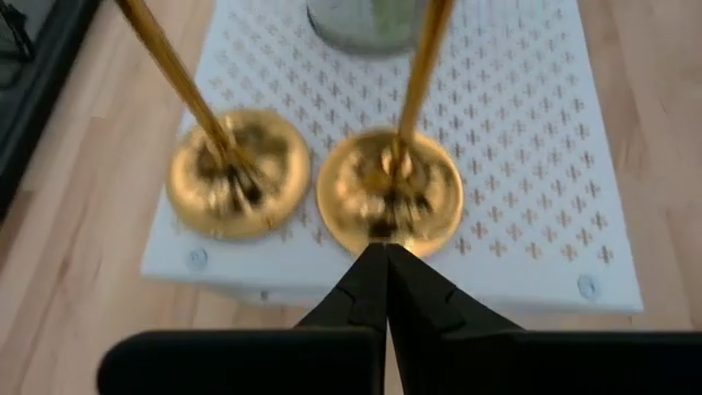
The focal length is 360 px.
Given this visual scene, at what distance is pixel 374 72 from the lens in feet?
0.636

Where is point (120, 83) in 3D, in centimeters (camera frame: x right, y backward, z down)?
(-23.7, -35.6, -11.9)

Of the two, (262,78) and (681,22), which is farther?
(681,22)

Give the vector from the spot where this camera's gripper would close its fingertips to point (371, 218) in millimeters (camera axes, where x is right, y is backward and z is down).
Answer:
(-3, -42, -12)

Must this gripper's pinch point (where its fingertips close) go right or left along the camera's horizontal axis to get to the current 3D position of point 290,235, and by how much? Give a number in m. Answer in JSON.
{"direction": "left", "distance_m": 0.039}

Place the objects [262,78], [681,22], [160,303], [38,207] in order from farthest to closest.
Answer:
[681,22]
[38,207]
[160,303]
[262,78]

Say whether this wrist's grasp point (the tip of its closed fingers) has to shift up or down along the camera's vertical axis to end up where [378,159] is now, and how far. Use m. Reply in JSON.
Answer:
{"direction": "up", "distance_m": 0.037}

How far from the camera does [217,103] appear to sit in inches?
7.27

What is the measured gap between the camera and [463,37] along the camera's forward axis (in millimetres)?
203

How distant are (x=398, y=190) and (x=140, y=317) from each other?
24.4 cm

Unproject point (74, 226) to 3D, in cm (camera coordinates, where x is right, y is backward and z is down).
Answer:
(-24.0, -30.2, 2.2)

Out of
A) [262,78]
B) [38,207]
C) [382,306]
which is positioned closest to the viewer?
[382,306]

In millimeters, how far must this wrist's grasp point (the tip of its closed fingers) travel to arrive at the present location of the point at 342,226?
49

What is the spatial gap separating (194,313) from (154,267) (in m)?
0.142

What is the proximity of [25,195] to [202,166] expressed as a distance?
0.890ft

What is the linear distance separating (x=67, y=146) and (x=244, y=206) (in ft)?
0.943

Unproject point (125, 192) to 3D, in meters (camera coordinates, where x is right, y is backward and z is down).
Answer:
(-0.203, -0.313, -0.008)

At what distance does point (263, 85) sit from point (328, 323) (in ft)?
0.523

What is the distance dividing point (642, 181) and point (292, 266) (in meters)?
0.338

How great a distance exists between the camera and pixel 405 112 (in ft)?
0.364

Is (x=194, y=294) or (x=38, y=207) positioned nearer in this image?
(x=194, y=294)

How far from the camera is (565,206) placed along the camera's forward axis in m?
0.165

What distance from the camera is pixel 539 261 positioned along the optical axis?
15.6 cm

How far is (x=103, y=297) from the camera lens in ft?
0.921

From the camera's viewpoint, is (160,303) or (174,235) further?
(160,303)

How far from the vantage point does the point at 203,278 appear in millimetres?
153

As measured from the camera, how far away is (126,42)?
14.79 inches
